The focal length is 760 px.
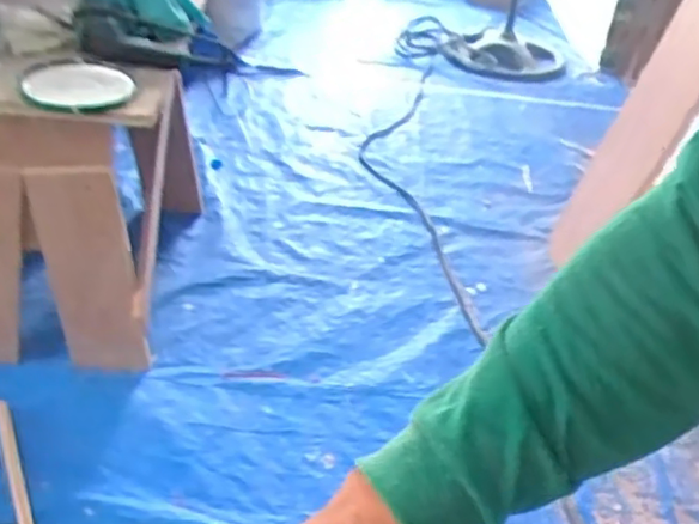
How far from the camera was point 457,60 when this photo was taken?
2839 mm

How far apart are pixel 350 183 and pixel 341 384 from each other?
28.54 inches

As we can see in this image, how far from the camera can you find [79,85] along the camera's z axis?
1116 millimetres

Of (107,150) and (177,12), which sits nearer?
(107,150)

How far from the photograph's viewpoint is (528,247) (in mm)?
1906

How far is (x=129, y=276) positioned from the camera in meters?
1.336

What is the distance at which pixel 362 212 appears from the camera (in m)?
1.957

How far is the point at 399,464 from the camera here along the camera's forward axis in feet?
1.148

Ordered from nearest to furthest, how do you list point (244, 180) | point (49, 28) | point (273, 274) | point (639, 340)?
point (639, 340)
point (49, 28)
point (273, 274)
point (244, 180)

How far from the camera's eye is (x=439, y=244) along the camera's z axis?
6.148ft

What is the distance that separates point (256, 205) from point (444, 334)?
61.1 centimetres

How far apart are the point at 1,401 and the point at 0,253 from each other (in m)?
0.263

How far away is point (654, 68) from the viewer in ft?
5.184

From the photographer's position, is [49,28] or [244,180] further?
[244,180]

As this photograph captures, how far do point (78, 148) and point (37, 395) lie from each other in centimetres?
46.1

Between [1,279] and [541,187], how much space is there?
1509 mm

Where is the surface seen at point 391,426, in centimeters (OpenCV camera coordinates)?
(7.6, 29.5, 136.9)

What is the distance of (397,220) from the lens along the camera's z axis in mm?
1944

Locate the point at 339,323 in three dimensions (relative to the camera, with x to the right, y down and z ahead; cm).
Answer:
(-2.1, 12.8, 158.8)

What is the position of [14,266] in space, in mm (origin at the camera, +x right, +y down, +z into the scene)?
(-541, 7, 1235)

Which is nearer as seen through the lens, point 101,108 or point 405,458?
point 405,458

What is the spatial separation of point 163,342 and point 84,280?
258 millimetres

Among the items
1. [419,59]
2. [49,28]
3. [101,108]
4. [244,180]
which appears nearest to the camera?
[101,108]
